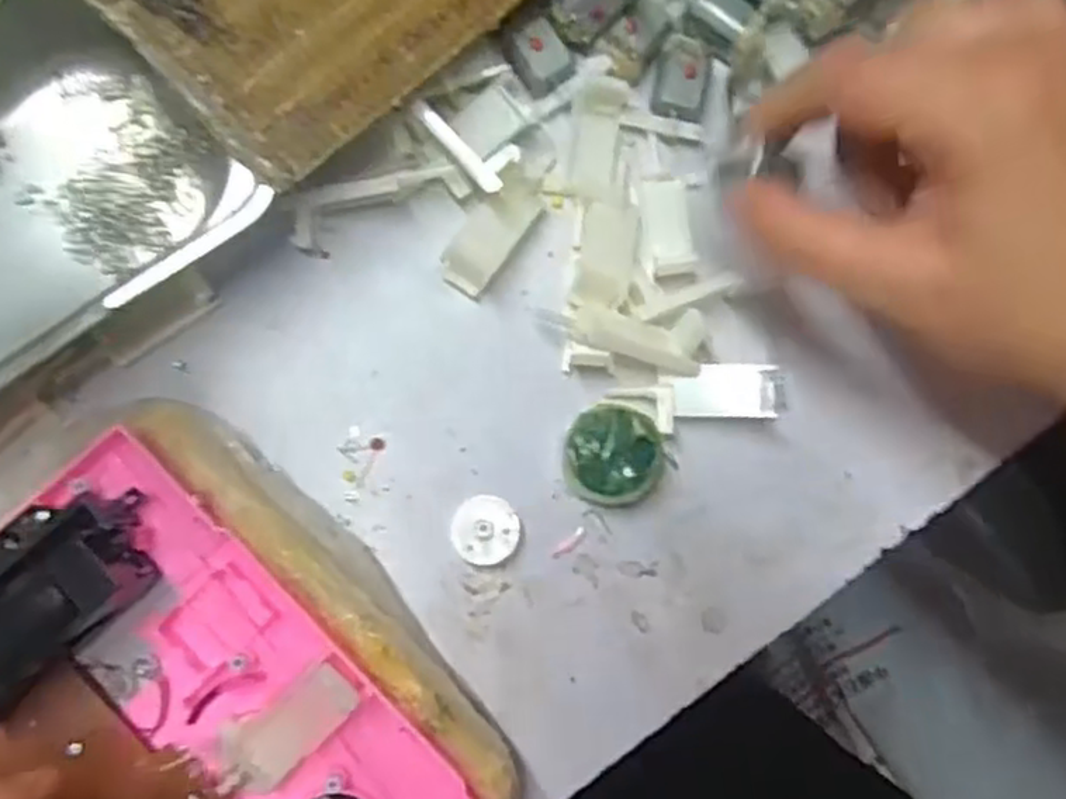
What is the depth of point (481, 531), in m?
0.31
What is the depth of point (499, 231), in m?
0.32
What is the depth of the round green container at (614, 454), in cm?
31.7
